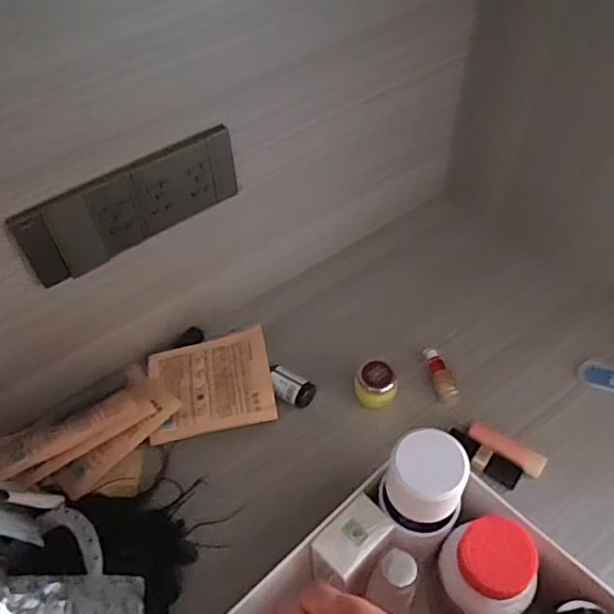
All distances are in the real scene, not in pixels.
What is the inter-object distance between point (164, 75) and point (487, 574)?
1.715 feet

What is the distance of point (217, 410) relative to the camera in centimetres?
58.2

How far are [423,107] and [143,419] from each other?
1.428 feet

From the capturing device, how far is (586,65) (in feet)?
1.75

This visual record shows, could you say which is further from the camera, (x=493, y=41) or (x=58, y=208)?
(x=493, y=41)

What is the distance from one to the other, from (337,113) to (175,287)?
0.26 meters

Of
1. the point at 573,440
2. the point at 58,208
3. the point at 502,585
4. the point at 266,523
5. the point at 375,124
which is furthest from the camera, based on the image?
the point at 375,124

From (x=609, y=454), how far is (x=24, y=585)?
20.80 inches

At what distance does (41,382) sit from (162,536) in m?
0.19

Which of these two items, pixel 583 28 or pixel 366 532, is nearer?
pixel 366 532

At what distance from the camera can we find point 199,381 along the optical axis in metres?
0.60

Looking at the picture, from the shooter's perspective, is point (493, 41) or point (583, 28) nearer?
point (583, 28)

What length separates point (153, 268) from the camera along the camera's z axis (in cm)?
60.8

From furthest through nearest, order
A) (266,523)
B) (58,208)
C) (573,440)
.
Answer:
(573,440), (266,523), (58,208)

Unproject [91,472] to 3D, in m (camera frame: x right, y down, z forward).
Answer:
(-0.196, 0.150, 0.533)

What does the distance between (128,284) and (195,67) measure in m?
0.23

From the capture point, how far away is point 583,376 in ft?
2.00

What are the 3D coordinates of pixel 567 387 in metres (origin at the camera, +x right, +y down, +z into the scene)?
(0.270, 0.084, 0.608)

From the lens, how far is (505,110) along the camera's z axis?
60.8 centimetres

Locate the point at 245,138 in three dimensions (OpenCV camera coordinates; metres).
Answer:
(-0.065, -0.178, 0.622)

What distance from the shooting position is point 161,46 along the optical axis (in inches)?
22.78

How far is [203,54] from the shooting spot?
0.59 meters

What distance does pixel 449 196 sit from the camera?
2.203 ft
